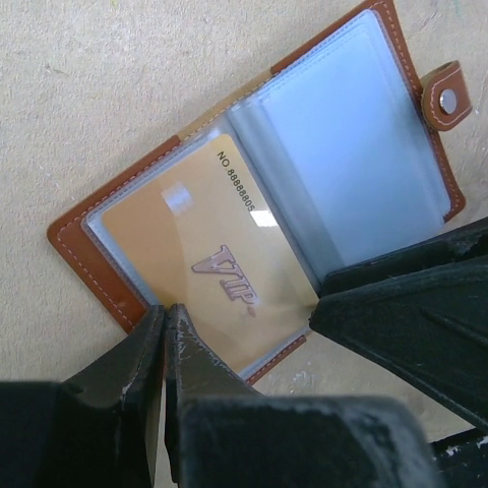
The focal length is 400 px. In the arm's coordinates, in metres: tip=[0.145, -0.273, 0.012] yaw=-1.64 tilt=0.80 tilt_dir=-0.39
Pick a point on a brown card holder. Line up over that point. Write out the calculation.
Brown card holder: at (441, 101)
Going straight down, the gripper lands at: (160, 308)
Gap right in the image ≈ 0.101 m
Gap up in the image ≈ 0.080 m
Image right, in the arm's axes = (cos(yaw), sin(yaw)) = (cos(-1.64), sin(-1.64)) = (-0.069, -0.998)
Image up, in the arm's axes = (-sin(yaw), cos(yaw)) = (0.998, -0.069)
Move = gap right × image right + gap up × image up = 0.101 × (-0.069, -0.998) + 0.080 × (0.998, -0.069) = (0.073, -0.106) m
Goal = tip + move = (0.145, -0.273) + (0.073, -0.106) = (0.218, -0.379) m
Length of the move = √(0.073² + (-0.106)²) = 0.129 m
Already lined up (within 0.02 m)? 0.129 ≥ 0.02, so no
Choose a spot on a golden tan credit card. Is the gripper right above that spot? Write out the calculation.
Golden tan credit card: at (197, 231)
Going straight down, the gripper lands at: (160, 308)
Gap right in the image ≈ 0.011 m
Gap up in the image ≈ 0.031 m
Image right, in the arm's axes = (cos(yaw), sin(yaw)) = (cos(-1.64), sin(-1.64)) = (-0.069, -0.998)
Image up, in the arm's axes = (-sin(yaw), cos(yaw)) = (0.998, -0.069)
Move = gap right × image right + gap up × image up = 0.011 × (-0.069, -0.998) + 0.031 × (0.998, -0.069) = (0.030, -0.013) m
Goal = tip + move = (0.145, -0.273) + (0.030, -0.013) = (0.175, -0.286) m
Length of the move = √(0.030² + (-0.013)²) = 0.033 m
Lined up (within 0.02 m)? 0.033 ≥ 0.02, so no
